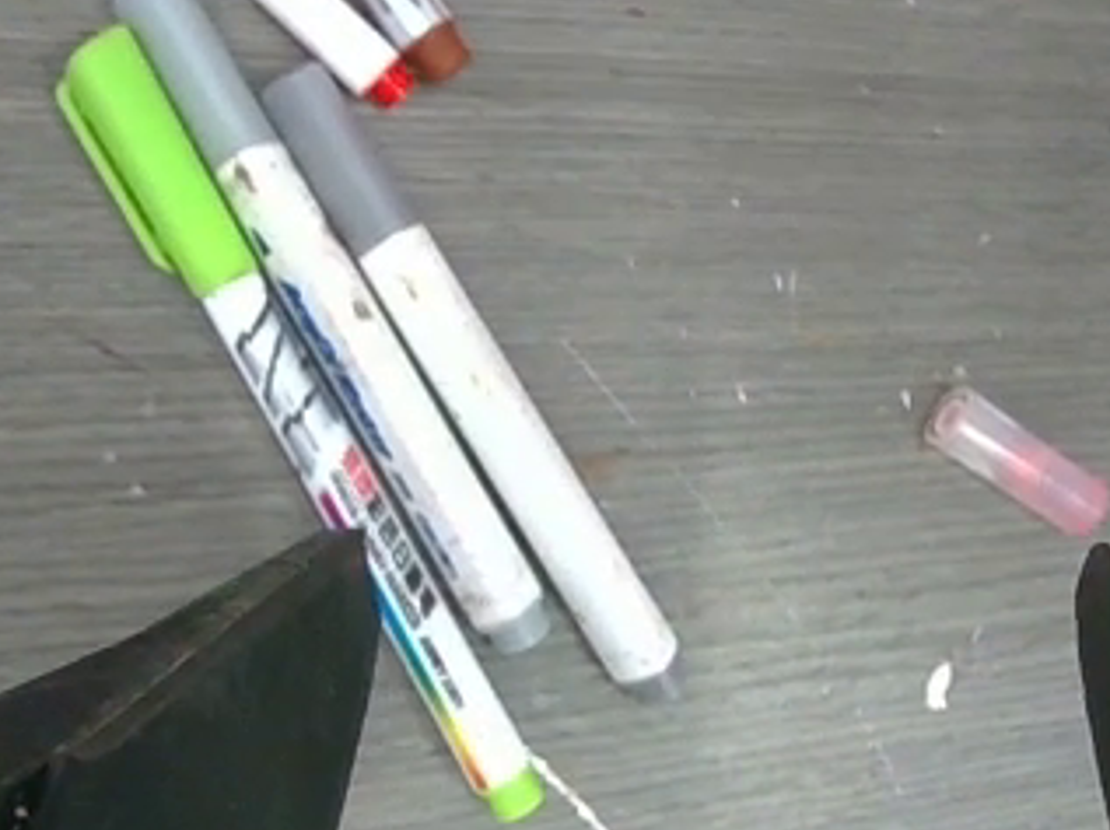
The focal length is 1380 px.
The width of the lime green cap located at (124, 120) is 1.5 cm.
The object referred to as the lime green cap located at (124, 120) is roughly 4.1 cm long.
